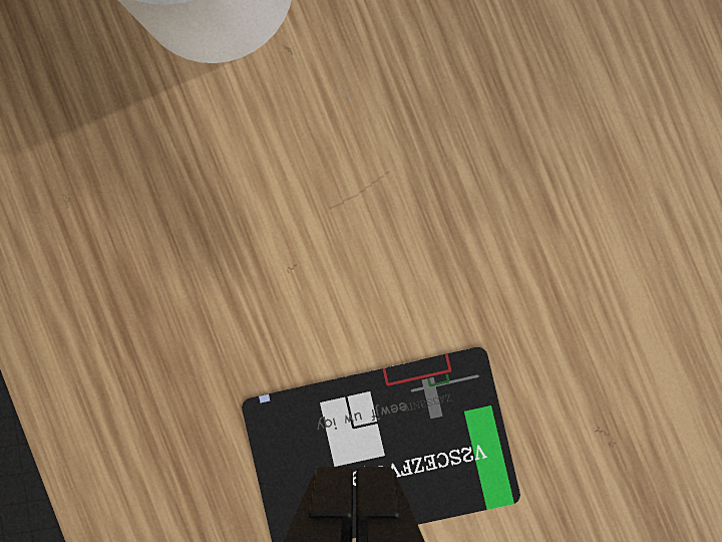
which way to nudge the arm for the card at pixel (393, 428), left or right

right

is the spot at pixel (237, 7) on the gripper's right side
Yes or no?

no

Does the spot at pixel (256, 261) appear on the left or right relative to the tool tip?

left

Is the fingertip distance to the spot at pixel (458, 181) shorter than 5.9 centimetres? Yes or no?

no

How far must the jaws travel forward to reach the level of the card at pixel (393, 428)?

5.7 centimetres

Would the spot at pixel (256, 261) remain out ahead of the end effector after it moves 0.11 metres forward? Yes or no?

no

